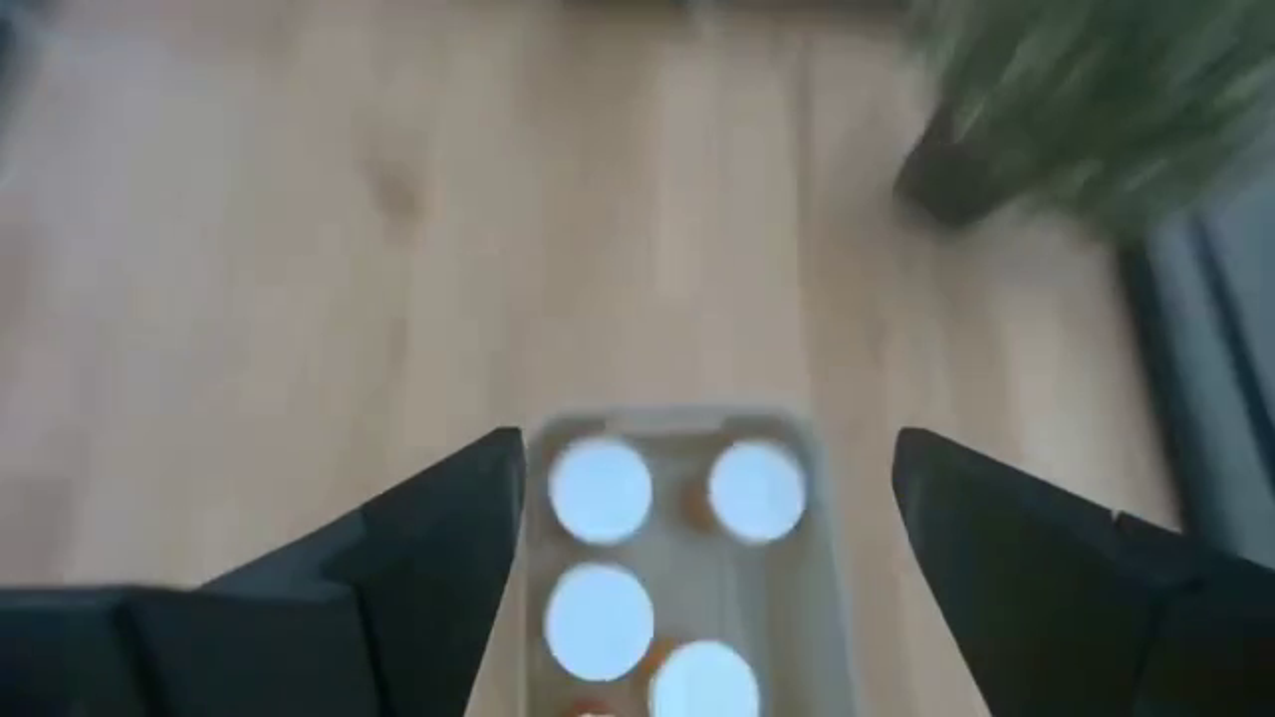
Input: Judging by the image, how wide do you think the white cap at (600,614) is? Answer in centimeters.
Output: 4.1
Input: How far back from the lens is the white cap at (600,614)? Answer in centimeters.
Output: 25.2
